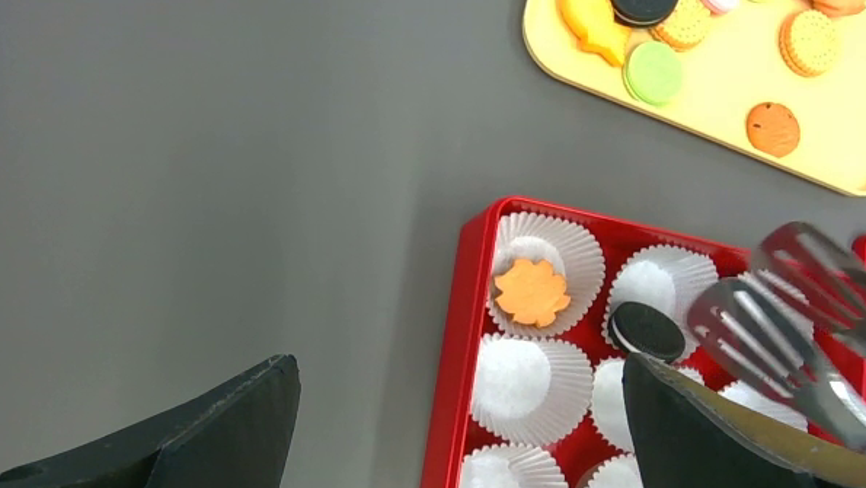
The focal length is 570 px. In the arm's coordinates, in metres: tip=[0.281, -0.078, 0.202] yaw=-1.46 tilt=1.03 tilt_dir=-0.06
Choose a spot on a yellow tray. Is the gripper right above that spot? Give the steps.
Yellow tray: pixel (847, 111)
Where the gripper would land: (374, 370)
Error right in the picture ~ 0.354 m
Error up in the picture ~ 0.196 m
Picture right, in the arm's axes = (cos(yaw), sin(yaw)) = (cos(-1.46), sin(-1.46)) = (0.111, -0.994)
Picture up, in the arm's axes = (-sin(yaw), cos(yaw)) = (0.994, 0.111)
Move = error right * picture right + error up * picture up = 0.354 * (0.111, -0.994) + 0.196 * (0.994, 0.111) = (0.234, -0.330) m
New position = tip + move = (0.281, -0.078) + (0.234, -0.330) = (0.515, -0.408) m
Length of the move = sqrt(0.234**2 + (-0.330)**2) = 0.405 m
Lined up (within 0.02 m)? 0.405 >= 0.02, so no
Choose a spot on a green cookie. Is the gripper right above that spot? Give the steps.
Green cookie: pixel (654, 75)
Where the gripper would land: (374, 370)
Error right in the picture ~ 0.180 m
Error up in the picture ~ 0.196 m
Picture right, in the arm's axes = (cos(yaw), sin(yaw)) = (cos(-1.46), sin(-1.46)) = (0.111, -0.994)
Picture up, in the arm's axes = (-sin(yaw), cos(yaw)) = (0.994, 0.111)
Move = error right * picture right + error up * picture up = 0.180 * (0.111, -0.994) + 0.196 * (0.994, 0.111) = (0.215, -0.157) m
New position = tip + move = (0.281, -0.078) + (0.215, -0.157) = (0.496, -0.235) m
Length of the move = sqrt(0.215**2 + (-0.157)**2) = 0.266 m
Lined up (within 0.02 m)? 0.266 >= 0.02, so no
